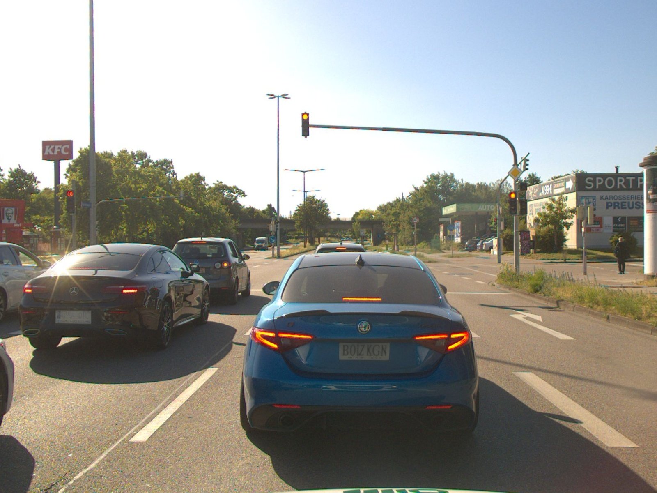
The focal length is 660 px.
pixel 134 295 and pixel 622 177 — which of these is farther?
pixel 622 177

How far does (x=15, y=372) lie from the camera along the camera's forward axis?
5.33 m

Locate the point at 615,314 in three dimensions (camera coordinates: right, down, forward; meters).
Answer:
(5.94, 1.34, 13.46)

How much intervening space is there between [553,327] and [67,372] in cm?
858

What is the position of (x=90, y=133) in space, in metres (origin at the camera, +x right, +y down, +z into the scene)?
(-9.09, -4.13, 25.83)

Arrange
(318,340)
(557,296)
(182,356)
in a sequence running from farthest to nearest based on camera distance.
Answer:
(557,296)
(182,356)
(318,340)

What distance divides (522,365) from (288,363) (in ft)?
15.7

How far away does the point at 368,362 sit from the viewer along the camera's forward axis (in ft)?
15.1

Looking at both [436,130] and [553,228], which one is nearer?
[436,130]

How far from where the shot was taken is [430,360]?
15.0 feet

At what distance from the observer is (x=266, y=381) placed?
4504mm

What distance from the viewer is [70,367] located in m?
8.27

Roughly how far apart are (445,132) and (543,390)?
60.8ft

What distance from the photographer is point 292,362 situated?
4595mm

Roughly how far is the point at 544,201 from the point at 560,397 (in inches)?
2352

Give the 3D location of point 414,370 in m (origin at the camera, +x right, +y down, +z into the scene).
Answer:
(0.59, 0.82, 4.56)

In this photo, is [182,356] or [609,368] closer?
[609,368]

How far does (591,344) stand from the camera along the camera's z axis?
33.6 ft

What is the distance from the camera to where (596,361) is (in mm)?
8734

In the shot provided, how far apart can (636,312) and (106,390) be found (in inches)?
406

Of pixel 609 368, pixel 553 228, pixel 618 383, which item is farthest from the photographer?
pixel 553 228

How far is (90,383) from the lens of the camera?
288 inches

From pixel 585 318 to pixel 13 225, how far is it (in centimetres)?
6993
